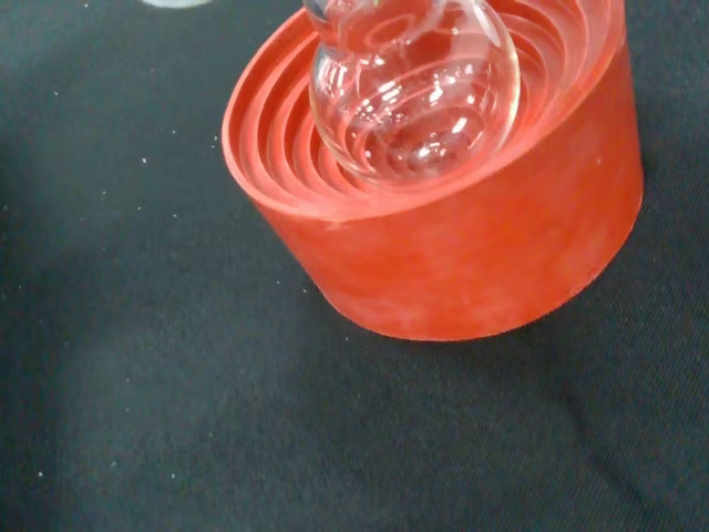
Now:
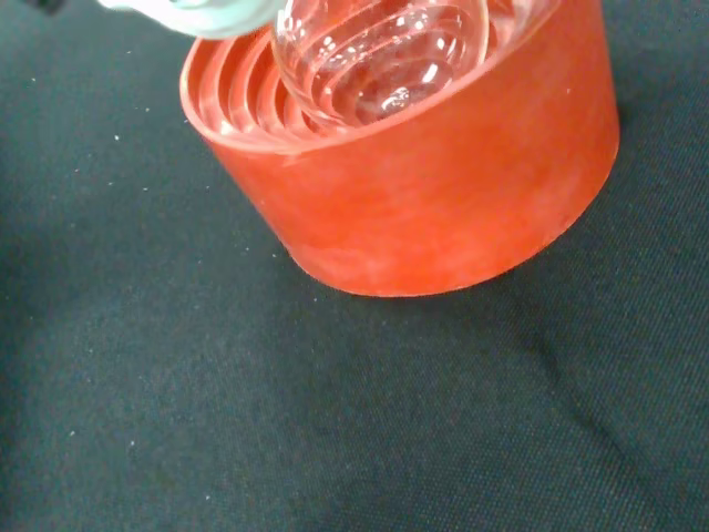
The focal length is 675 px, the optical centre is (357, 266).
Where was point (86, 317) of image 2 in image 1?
[122, 345]
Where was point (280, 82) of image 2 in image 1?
[315, 129]
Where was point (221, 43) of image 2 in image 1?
[260, 88]
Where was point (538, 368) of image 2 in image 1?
[565, 420]
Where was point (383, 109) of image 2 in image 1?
[415, 157]
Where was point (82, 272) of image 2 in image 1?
[115, 298]
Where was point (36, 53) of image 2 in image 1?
[56, 64]
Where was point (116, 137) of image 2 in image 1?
[144, 161]
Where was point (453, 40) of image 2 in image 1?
[484, 93]
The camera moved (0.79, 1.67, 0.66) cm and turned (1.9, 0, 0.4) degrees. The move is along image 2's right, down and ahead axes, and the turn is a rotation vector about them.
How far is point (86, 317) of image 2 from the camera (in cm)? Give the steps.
In image 1: (122, 345)
Lens distortion: small
With the camera's turn undone = (122, 345) rotated by (-1.9, 0, -0.4) degrees = (122, 369)
Parallax in y = 369 − 317 = 52 px
Pixels from centre = 369 − 266 = 103 px
Depth = (focal length × move down − pixels from centre × move ahead) ÷ parallax = (675 × 1.67 − 103 × 0.66) ÷ 52 = (1127.25 − 67.98) ÷ 52 = 1059.27 ÷ 52 = 20.4 cm
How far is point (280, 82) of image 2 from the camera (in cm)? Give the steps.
In image 1: (315, 129)
Lens distortion: small
With the camera's turn undone = (315, 129) rotated by (-1.9, 0, -0.4) degrees = (314, 152)
Parallax in y = 152 − 82 = 70 px
Pixels from centre = 152 − 266 = -114 px
Depth = (focal length × move down − pixels from centre × move ahead) ÷ parallax = (675 × 1.67 − (-114) × 0.66) ÷ 70 = (1127.25 − (-75.24)) ÷ 70 = 1202.49 ÷ 70 = 17.2 cm
